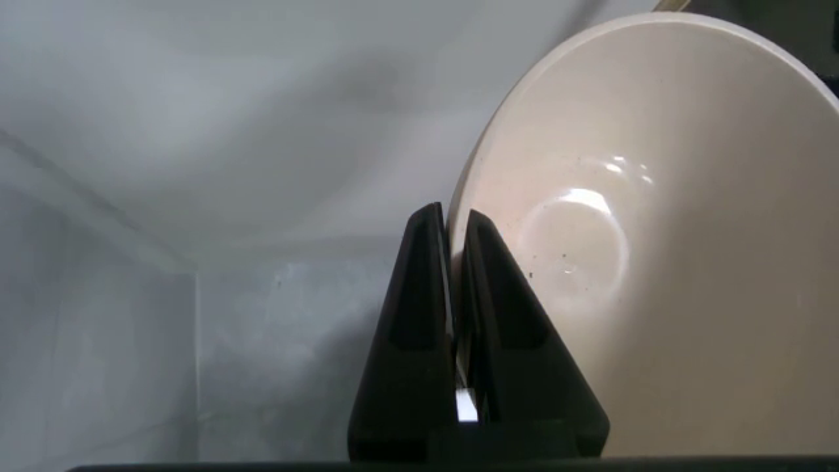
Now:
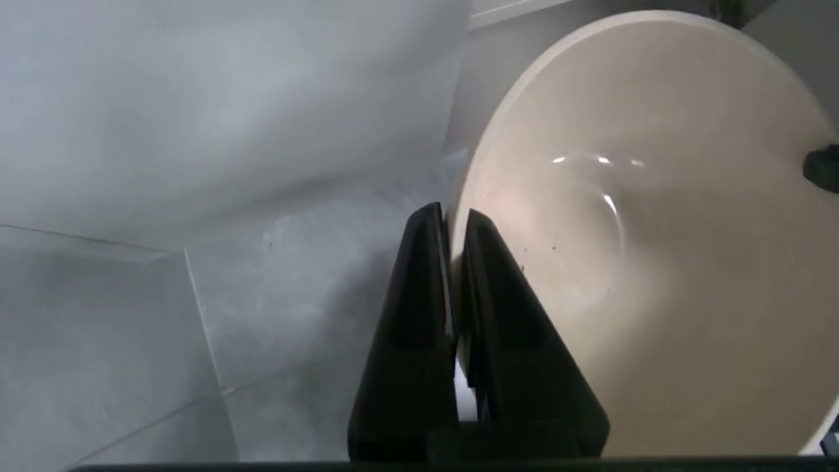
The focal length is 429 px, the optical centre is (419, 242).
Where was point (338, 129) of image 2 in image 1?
[404, 204]
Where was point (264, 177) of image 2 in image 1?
[325, 227]
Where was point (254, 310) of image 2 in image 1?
[250, 341]
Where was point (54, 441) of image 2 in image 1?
[92, 423]
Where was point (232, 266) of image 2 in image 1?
[239, 297]
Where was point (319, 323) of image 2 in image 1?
[308, 364]
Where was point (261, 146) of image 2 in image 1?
[346, 205]
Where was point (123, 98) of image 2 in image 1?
[299, 157]
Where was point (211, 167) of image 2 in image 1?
[300, 212]
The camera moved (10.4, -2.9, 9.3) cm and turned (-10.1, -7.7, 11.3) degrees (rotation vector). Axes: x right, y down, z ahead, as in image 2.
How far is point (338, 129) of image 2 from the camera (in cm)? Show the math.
In image 1: (404, 204)
Lens distortion: small
With the camera's turn undone = (404, 204) rotated by (10.1, 7.7, -11.3) degrees = (447, 124)
Parallax in x = 447 - 338 = 109 px
Pixels from centre = 447 - 419 = 28 px
Depth = (focal length × move right - pixels from centre × move ahead) / parallax = (429 × 10.4 - 28 × 9.3) / 109 = (4461.6 - 260.4) / 109 = 4201.2 / 109 = 38.5 cm
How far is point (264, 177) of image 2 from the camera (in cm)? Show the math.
In image 1: (325, 227)
Lens distortion: small
With the camera's turn undone = (325, 227) rotated by (10.1, 7.7, -11.3) degrees = (374, 165)
Parallax in x = 374 - 264 = 110 px
Pixels from centre = 374 - 419 = -45 px
Depth = (focal length × move right - pixels from centre × move ahead) / parallax = (429 × 10.4 - (-45) × 9.3) / 110 = (4461.6 - (-418.5)) / 110 = 4880.1 / 110 = 44.4 cm
